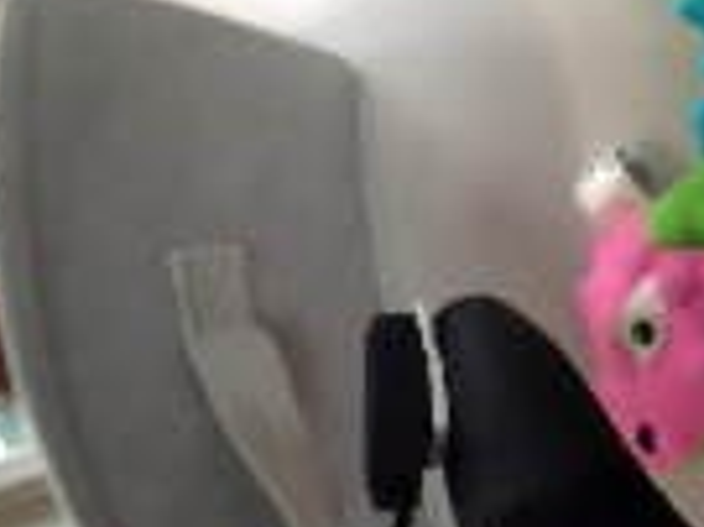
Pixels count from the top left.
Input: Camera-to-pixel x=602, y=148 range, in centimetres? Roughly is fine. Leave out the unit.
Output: 13
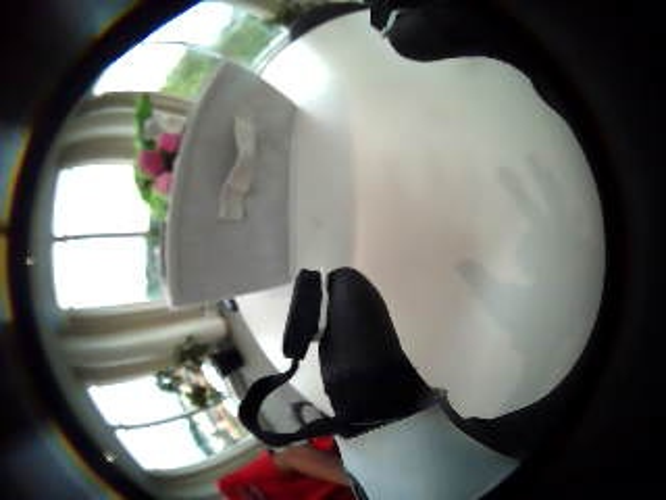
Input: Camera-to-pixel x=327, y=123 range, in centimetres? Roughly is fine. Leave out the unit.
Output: 19
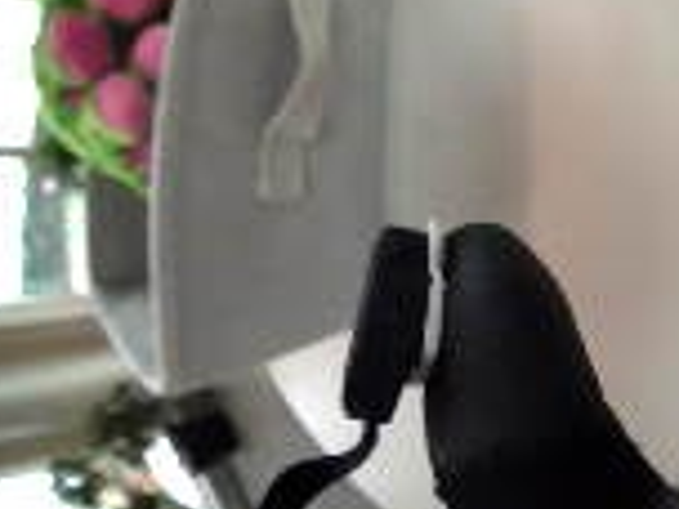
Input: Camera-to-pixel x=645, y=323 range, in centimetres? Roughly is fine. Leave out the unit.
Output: 14
